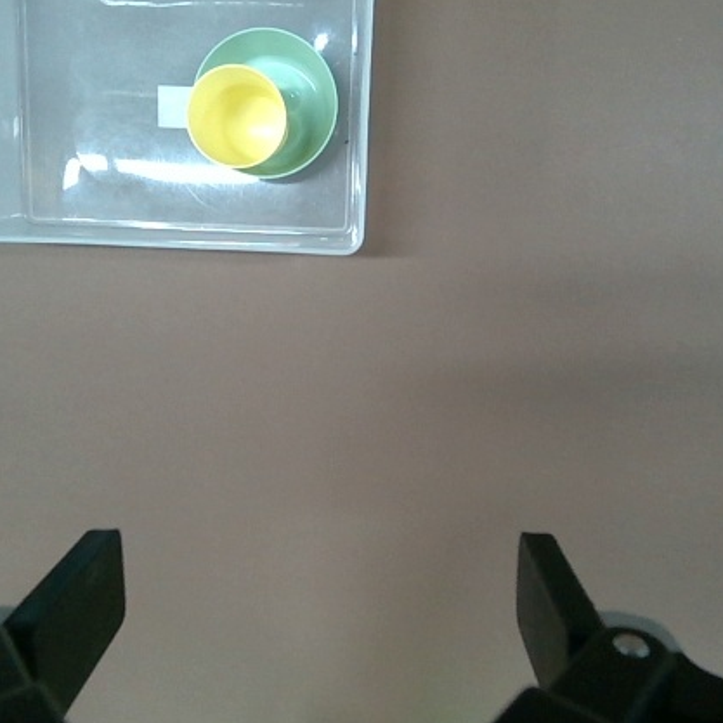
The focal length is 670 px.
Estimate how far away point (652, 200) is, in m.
0.60
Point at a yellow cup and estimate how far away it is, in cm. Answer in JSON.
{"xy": [236, 104], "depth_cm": 52.3}
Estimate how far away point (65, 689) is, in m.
0.12
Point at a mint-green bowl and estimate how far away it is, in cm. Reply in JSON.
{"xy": [278, 52], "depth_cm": 57.5}
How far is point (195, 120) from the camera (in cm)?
50.6
